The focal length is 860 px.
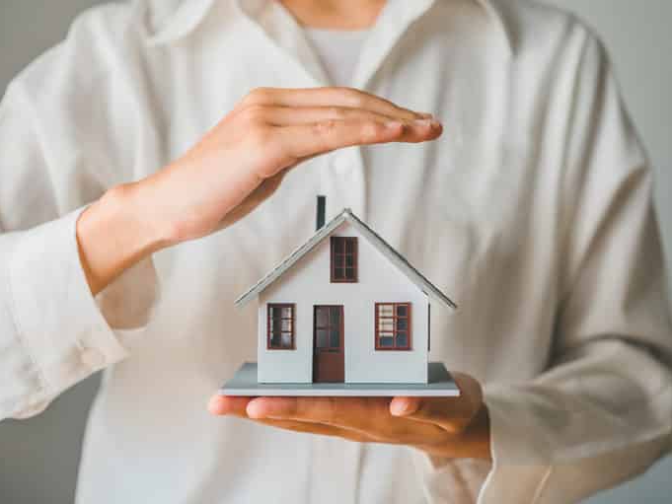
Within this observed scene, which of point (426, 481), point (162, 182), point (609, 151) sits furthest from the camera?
point (609, 151)

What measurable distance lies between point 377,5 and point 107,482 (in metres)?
0.48

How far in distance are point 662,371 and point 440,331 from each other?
20cm

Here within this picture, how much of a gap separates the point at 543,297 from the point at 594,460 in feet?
0.48

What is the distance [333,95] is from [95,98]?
30cm

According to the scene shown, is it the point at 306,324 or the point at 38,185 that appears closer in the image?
the point at 306,324

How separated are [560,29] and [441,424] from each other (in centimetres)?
42

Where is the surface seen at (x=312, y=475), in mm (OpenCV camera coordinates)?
(-20, 187, 716)

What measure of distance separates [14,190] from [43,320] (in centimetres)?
16

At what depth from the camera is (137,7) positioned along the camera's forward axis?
77cm

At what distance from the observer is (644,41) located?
100cm

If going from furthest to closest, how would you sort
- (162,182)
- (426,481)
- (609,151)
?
1. (609,151)
2. (426,481)
3. (162,182)

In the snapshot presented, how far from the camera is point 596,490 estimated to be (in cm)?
72

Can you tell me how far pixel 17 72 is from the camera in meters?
0.88

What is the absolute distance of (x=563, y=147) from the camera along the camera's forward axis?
30.4 inches

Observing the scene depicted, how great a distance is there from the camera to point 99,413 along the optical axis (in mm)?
746

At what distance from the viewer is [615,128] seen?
0.79 metres

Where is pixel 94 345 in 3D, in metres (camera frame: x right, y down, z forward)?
(-0.17, 0.07, 0.60)

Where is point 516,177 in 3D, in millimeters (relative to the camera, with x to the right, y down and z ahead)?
(160, -67, 759)

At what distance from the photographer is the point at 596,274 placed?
78cm

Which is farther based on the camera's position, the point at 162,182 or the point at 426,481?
the point at 426,481

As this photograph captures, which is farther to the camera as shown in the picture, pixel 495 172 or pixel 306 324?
pixel 495 172

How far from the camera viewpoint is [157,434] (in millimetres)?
728
